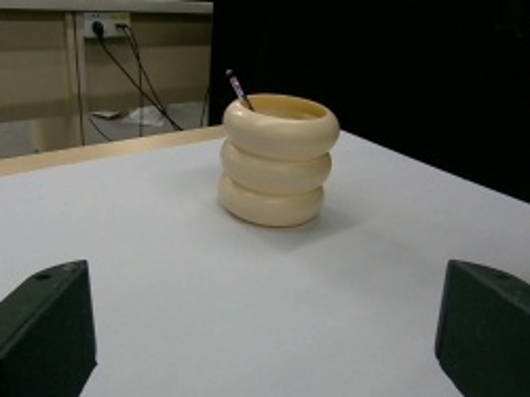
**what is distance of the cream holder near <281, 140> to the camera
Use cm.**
~37.0 cm

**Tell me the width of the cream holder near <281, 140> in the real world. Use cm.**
~9.7 cm

